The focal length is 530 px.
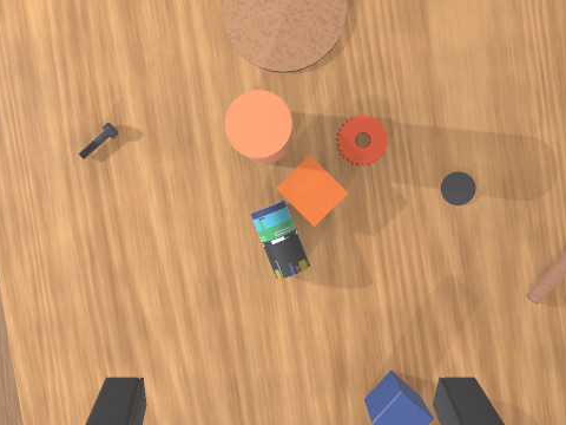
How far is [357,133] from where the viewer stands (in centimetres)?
38.3

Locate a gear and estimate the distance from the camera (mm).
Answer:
(374, 139), 375 mm

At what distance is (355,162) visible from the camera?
0.38 m

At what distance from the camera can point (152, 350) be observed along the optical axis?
0.39 meters

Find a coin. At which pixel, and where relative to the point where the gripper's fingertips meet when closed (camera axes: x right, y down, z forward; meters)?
[458,188], offset (0.122, -0.065, 0.239)

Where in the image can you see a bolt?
(99,139)

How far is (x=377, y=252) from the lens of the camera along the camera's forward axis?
0.39m

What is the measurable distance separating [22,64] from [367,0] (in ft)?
0.84

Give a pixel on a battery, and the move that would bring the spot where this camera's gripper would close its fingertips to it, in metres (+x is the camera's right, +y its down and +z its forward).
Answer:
[281,240], offset (-0.004, -0.029, 0.219)

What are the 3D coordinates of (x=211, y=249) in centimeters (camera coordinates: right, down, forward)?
(-5.3, 2.7, 38.9)

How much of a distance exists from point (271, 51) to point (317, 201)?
11.2 centimetres

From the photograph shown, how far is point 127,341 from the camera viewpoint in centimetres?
39.4

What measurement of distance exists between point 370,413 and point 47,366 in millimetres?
243

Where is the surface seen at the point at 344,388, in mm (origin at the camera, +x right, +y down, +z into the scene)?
(45, 130, 393)

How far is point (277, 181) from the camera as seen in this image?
38.6 cm

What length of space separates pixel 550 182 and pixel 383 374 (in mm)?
181

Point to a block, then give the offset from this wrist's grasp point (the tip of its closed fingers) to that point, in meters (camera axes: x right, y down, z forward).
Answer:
[311,190], offset (0.017, -0.063, 0.222)

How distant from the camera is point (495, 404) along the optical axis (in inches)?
15.38

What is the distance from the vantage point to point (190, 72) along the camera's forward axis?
0.38 meters

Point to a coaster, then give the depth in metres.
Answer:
(283, 31), 0.377 metres
